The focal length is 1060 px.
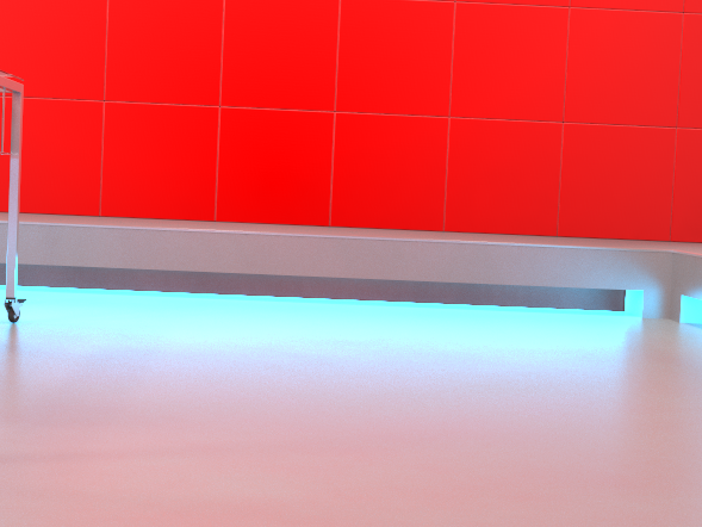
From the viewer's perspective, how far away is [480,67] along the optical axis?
460 centimetres

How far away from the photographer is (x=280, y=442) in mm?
1767

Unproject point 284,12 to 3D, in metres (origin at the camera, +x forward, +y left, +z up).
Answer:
(4.52, 0.29, 1.08)

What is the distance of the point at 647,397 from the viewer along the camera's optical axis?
7.73ft

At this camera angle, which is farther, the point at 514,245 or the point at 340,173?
the point at 340,173

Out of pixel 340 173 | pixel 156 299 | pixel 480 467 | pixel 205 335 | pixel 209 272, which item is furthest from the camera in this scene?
pixel 340 173

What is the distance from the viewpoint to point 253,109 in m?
4.54

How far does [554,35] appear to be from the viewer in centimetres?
462

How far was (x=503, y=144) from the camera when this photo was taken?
15.2 feet

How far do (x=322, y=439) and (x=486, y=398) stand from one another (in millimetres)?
547

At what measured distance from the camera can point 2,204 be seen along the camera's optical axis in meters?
4.50

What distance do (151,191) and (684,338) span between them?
2291mm

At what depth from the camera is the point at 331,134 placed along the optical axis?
4.58m

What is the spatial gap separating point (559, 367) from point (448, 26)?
228cm

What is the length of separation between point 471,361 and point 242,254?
4.31 feet

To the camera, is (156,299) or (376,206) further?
(376,206)

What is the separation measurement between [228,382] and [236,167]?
94.4 inches

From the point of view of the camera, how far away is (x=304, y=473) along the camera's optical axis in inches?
62.5

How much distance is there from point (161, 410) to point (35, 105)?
9.43 feet

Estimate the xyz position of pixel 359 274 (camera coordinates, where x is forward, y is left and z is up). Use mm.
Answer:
(3828, -29, -40)

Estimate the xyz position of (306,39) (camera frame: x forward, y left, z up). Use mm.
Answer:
(4539, 191, 967)

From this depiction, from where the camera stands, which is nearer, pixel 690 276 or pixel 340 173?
pixel 690 276

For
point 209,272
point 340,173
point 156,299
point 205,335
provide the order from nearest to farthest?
point 205,335 → point 156,299 → point 209,272 → point 340,173
